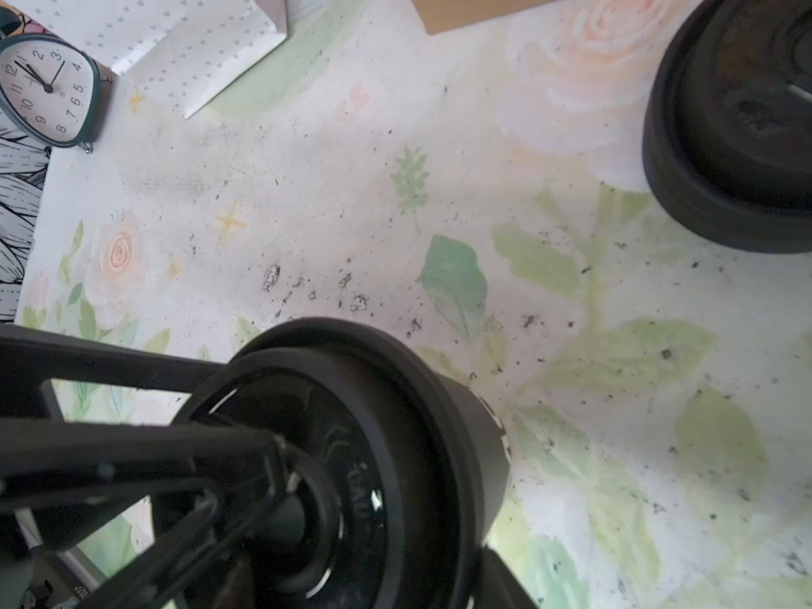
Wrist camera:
In the approach direction, what's the distance between the fingertips and the round black lid?
Options: 30.7cm | 14.9cm | 7.2cm
7.2cm
The round black lid: lateral and vertical shift needed to align the TCP?
Options: right: 12.8cm, up: 8.4cm | left: 12.8cm, down: 8.4cm | left: 12.8cm, up: 8.4cm | right: 12.8cm, down: 8.4cm
right: 12.8cm, up: 8.4cm
